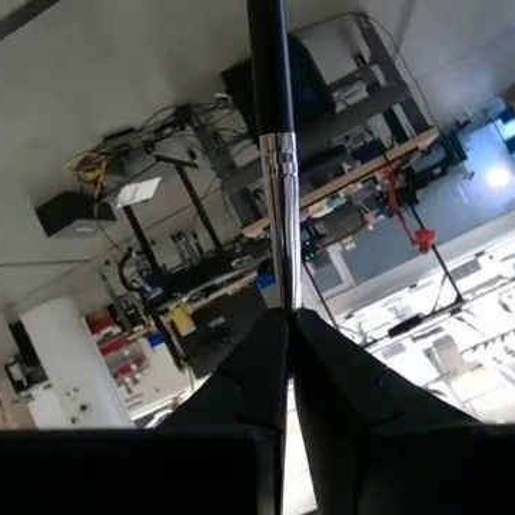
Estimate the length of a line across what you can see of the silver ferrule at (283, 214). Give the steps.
True size: about 3.9 cm
Edge pixels: (276, 133), (292, 311)
Size in pixels = sqrt((292 - 276)^2 + (311 - 133)^2) = 179 px
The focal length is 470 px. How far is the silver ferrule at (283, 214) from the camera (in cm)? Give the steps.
Distance from the camera = focal length * true size / size in pixels = 470 * 3.9 / 179 = 10.2 cm
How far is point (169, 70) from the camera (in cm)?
226.8
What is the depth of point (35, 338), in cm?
571.2
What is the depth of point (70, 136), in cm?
242.0
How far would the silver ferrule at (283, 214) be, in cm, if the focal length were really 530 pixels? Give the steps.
Distance from the camera = focal length * true size / size in pixels = 530 * 3.9 / 179 = 11.5 cm
